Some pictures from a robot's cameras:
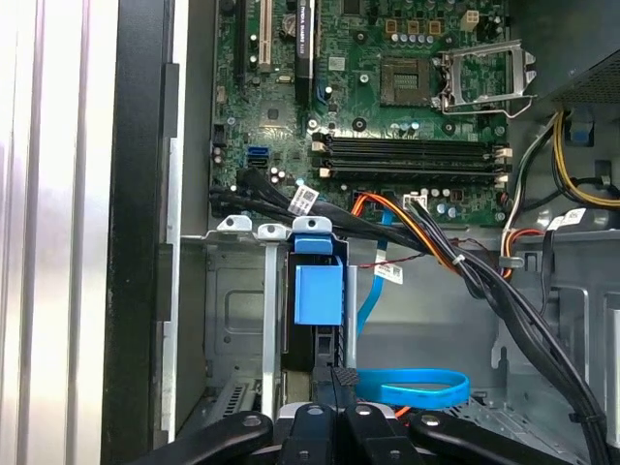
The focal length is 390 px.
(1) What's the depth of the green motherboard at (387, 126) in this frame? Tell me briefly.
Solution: Looks like 316mm.
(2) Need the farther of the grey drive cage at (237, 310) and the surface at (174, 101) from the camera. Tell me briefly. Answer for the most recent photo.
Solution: The grey drive cage at (237, 310).
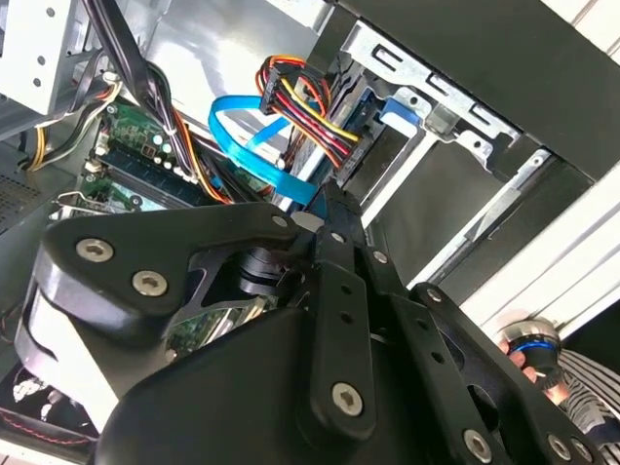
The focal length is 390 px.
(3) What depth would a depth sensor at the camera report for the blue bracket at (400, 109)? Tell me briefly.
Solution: That's 166mm.
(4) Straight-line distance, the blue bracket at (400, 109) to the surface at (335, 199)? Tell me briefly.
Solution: Looks like 50mm.
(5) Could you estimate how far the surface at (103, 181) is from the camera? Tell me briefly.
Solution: Its depth is about 350mm.
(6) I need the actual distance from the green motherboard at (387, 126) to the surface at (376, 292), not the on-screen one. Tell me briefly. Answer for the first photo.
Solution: I'd say 141mm.
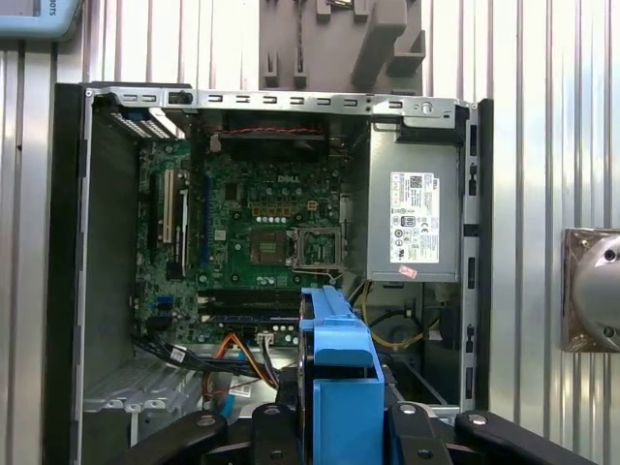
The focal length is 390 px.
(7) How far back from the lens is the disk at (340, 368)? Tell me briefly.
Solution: I'd estimate 118mm.
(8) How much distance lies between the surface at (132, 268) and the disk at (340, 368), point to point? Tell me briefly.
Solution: The distance is about 397mm.
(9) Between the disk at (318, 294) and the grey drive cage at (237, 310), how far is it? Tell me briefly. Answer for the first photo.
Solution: That's roughly 170mm.
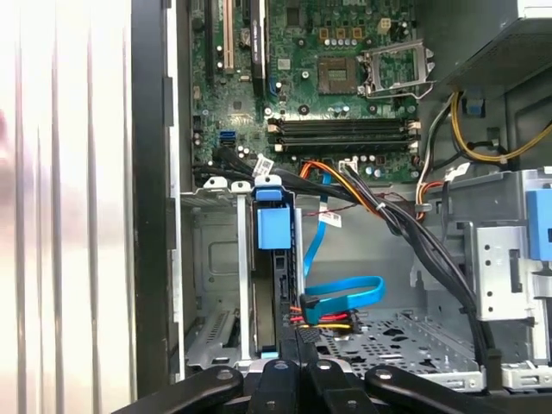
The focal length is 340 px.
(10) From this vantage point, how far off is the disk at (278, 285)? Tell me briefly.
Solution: It's roughly 226mm from the lens.
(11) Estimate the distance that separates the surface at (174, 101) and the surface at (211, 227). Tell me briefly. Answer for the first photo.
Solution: Roughly 158mm in a straight line.
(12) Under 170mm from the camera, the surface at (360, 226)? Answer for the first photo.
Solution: no
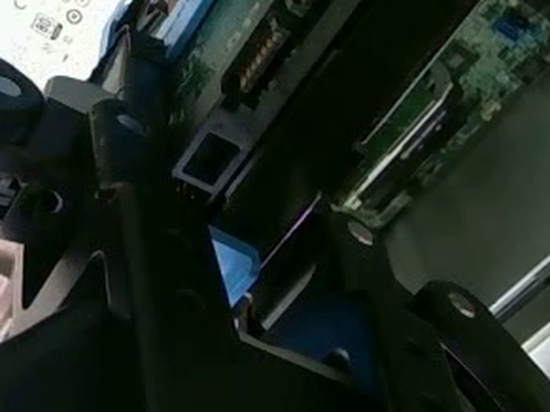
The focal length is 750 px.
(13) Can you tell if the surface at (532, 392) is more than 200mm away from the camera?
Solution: no
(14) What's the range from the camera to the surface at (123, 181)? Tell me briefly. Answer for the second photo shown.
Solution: Close to 333mm.
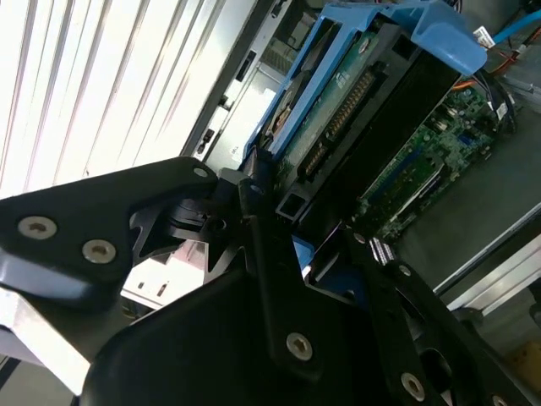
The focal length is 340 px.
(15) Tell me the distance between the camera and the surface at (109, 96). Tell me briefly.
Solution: Looks like 465mm.
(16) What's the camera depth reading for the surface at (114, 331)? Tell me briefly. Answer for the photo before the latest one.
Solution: 83mm.
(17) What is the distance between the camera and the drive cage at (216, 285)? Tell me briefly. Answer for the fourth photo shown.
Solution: 372mm, roughly.
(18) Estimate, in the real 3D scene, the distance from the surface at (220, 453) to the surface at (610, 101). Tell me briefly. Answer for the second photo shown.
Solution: It comes to 175mm.
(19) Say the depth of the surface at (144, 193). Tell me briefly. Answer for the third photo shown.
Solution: I'd say 459mm.
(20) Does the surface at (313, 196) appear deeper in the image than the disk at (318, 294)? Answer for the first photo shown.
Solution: yes
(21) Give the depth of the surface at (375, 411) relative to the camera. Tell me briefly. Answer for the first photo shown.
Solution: Around 118mm.
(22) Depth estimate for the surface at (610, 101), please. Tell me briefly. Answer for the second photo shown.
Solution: Looks like 145mm.
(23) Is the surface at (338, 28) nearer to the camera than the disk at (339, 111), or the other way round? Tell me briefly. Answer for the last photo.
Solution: Pretty sure it's the disk at (339, 111).
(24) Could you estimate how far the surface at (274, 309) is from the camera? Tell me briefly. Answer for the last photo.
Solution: I'd estimate 72mm.
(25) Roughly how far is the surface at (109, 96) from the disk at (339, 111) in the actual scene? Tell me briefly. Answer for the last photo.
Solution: 440mm or so.
